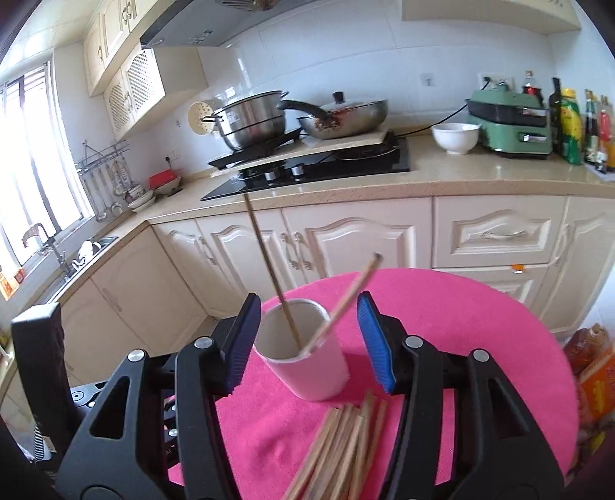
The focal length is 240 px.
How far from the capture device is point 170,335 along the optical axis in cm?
105.7

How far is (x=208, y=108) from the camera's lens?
1099 millimetres

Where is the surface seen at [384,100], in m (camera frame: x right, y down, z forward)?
(0.232, -0.423, 0.622)

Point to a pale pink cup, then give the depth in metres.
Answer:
(307,365), 0.188 metres

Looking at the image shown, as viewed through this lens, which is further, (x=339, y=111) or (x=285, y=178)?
(x=285, y=178)

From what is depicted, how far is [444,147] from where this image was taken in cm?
56.8

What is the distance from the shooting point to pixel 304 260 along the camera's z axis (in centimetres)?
73.5

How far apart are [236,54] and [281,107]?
86.3cm

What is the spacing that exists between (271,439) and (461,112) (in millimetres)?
1141

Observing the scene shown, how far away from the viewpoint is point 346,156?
0.725 metres

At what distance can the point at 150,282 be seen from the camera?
3.207 ft

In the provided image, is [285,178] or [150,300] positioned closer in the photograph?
[285,178]

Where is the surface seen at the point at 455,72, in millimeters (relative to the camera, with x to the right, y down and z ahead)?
(596, -668, 650)

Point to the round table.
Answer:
[480, 330]

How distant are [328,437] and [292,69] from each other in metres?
1.214

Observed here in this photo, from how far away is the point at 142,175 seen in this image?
1368 millimetres

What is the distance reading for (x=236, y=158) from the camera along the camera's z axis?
785 mm

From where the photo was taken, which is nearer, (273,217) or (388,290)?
(388,290)

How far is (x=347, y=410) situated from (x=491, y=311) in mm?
236
